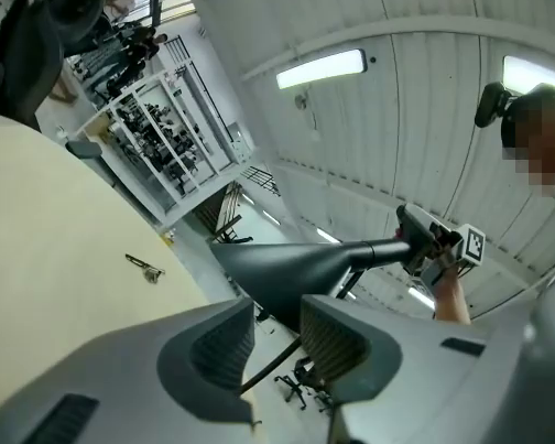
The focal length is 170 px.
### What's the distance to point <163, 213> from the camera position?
Roughly 2783 mm.

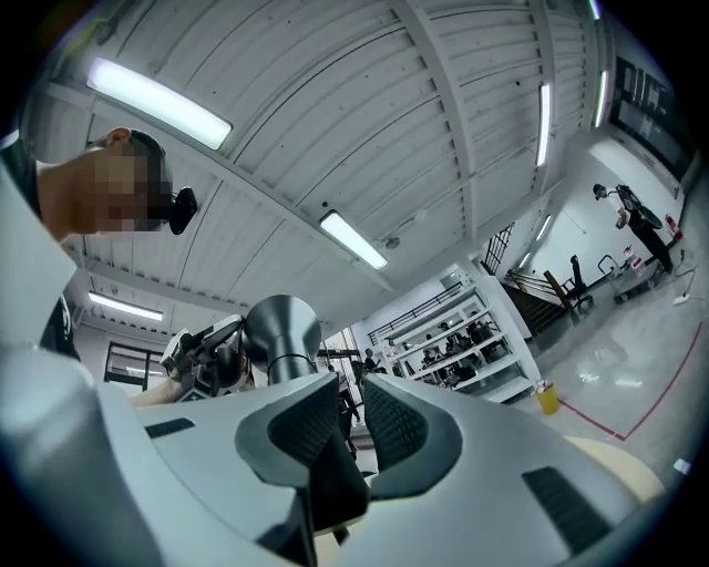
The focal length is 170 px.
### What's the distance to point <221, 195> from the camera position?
Roughly 1227 mm.

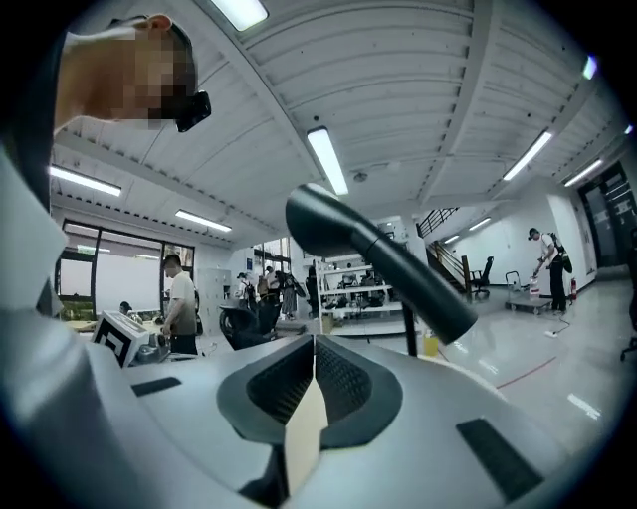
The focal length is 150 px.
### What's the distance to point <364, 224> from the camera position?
Roughly 186 mm.

